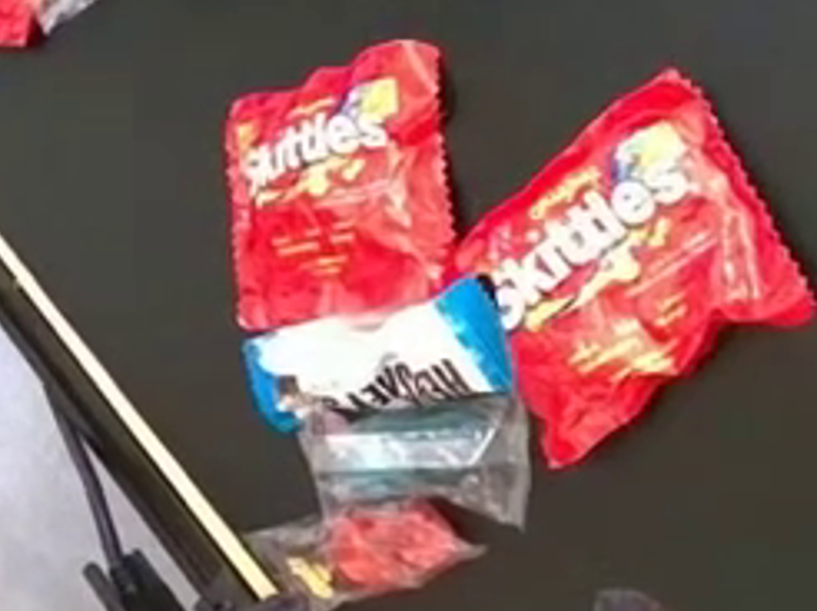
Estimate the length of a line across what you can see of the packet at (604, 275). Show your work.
Real size ≈ 6.6 cm
Opposite edges: (509, 334), (750, 186)
Apparent size = √((750 - 509)² + (334 - 186)²) = 283 px
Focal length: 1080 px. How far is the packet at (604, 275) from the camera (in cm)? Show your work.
Distance = focal length × real size / apparent size = 1080 × 6.6 / 283 = 25.2 cm
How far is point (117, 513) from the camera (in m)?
0.40
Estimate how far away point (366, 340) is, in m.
0.31
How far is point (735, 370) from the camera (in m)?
0.26
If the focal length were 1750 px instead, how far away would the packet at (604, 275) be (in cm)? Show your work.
Distance = focal length × real size / apparent size = 1750 × 6.6 / 283 = 40.8 cm
